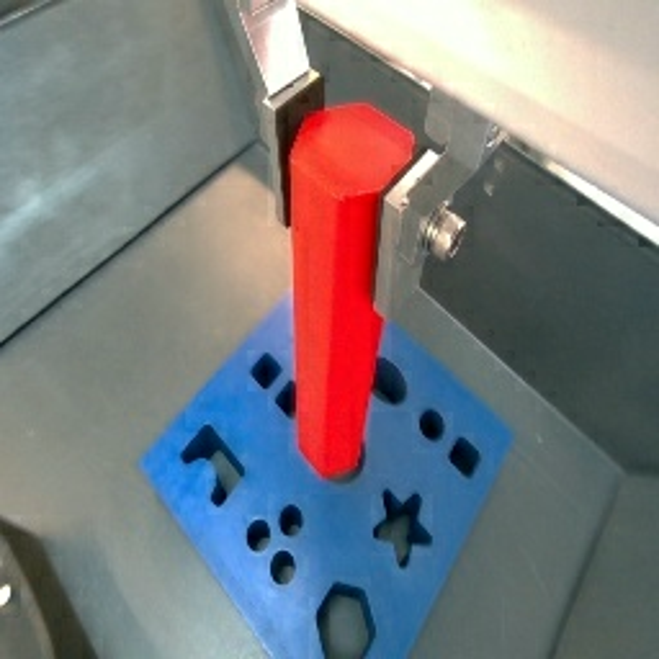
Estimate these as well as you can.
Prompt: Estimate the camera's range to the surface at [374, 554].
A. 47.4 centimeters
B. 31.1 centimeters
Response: B

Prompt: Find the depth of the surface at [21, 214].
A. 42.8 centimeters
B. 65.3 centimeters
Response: A

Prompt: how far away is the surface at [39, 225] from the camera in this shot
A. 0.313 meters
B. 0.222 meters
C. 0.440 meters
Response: C

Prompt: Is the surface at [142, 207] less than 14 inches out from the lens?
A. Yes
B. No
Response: B

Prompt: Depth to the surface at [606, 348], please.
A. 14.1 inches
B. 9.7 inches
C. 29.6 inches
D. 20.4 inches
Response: A

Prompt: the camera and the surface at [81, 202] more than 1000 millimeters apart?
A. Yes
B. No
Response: B

